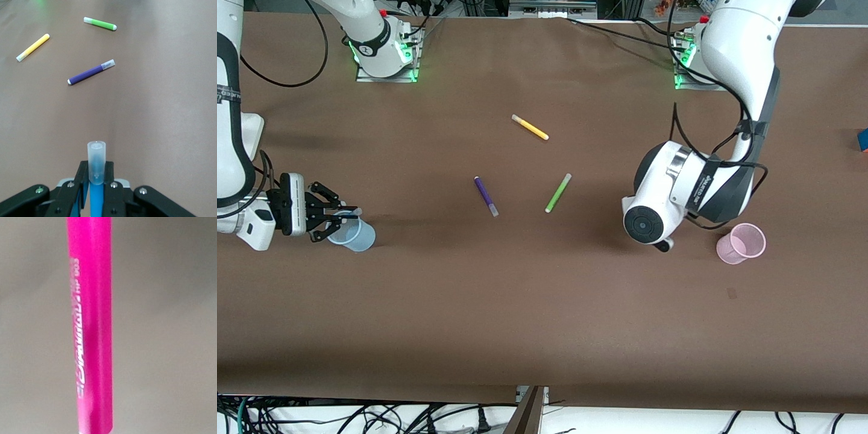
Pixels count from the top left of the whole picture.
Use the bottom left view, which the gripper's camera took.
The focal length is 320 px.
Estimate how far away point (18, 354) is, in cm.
32.4
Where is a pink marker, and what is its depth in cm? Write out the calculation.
Location: (89, 333)
Edge pixels: (73, 341), (112, 340)
Size in the image = √((112 − 73)² + (341 − 340)²) = 39 px
Actual size ≈ 1.3 cm
Depth = focal length × actual size / size in the image = 320 × 1.3 / 39 = 10.7 cm
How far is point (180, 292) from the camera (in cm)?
25.2
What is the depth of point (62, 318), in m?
0.282
